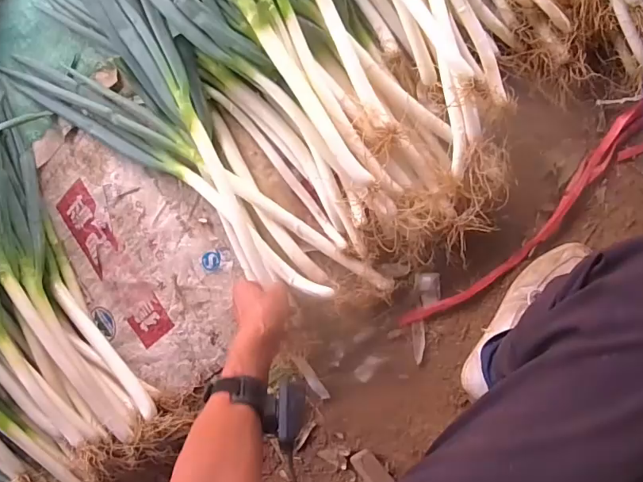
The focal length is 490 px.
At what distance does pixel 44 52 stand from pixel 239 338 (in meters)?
0.73

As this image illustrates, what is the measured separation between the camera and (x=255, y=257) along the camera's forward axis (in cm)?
67.1

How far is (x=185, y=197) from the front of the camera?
29.87 inches

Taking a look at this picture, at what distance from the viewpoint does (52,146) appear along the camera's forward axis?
2.711ft

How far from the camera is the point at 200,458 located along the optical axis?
1.265ft

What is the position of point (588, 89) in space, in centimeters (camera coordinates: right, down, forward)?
(38.0, -22.3, 60.4)

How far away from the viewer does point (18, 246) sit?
73.6 centimetres

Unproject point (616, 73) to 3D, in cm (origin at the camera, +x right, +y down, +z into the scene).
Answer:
(43.4, -25.7, 60.1)

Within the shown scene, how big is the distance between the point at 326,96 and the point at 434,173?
6.75 inches

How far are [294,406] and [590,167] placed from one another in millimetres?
579

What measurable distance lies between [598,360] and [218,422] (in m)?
0.32

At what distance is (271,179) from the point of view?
2.356ft

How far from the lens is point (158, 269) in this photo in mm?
779

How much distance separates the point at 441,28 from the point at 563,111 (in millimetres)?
214

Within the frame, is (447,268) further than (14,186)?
No

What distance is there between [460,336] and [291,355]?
0.26 metres

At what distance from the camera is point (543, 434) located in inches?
10.71

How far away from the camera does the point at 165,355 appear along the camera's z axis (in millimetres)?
790

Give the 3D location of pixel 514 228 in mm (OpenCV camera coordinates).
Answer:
(277, -20, 667)
